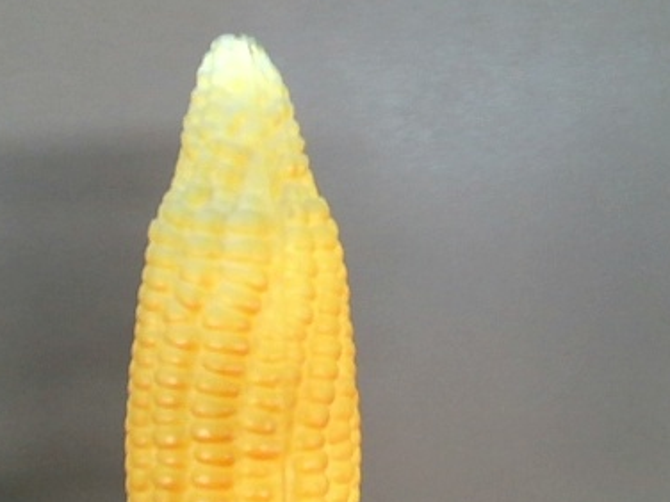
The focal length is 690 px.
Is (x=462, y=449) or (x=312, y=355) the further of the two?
(x=462, y=449)

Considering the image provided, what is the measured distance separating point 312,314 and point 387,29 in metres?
0.266

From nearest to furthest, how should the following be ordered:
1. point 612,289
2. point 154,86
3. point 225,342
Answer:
point 225,342, point 154,86, point 612,289

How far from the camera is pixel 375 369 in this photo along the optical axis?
0.383 meters

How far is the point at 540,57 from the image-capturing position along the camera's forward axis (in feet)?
1.182

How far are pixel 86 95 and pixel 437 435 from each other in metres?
0.265

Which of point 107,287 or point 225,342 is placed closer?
point 225,342

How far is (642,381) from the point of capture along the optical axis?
1.293 ft

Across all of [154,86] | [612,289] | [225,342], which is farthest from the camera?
[612,289]

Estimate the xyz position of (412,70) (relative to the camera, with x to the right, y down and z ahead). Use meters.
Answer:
(0.038, -0.091, 0.357)

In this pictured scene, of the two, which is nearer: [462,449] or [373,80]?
[373,80]

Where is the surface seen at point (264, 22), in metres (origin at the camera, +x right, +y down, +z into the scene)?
(-0.036, -0.113, 0.349)

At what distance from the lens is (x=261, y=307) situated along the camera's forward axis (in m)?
0.114

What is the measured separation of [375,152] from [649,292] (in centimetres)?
17.0

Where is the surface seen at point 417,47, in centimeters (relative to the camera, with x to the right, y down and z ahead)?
(4.1, -10.2, 35.6)

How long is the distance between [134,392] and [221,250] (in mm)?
31

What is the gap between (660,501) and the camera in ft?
1.338

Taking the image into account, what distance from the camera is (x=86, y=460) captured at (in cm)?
38.3

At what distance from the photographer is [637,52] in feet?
1.190

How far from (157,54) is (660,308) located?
0.301 m

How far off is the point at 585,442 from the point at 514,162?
0.549 ft

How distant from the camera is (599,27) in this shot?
36.0cm

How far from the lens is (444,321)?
38.1 centimetres
